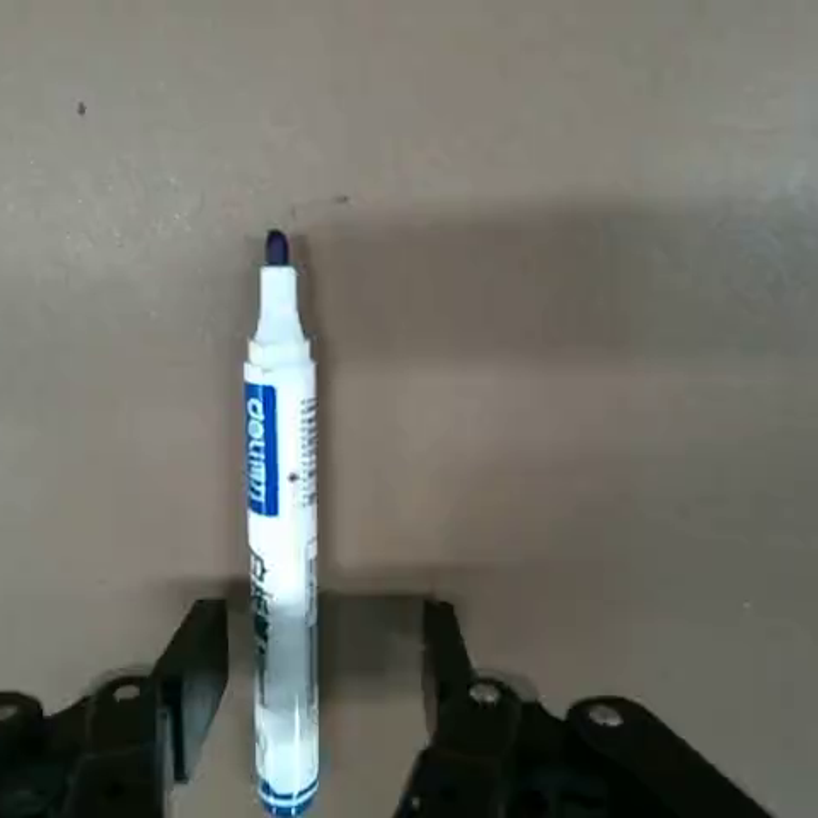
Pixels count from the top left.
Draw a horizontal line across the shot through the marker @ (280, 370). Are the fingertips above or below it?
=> below
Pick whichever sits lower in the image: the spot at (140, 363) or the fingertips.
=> the fingertips
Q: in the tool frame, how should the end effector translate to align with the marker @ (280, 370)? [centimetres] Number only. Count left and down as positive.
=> [0.7, -6.3]
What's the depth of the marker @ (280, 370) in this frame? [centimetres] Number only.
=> 12.5
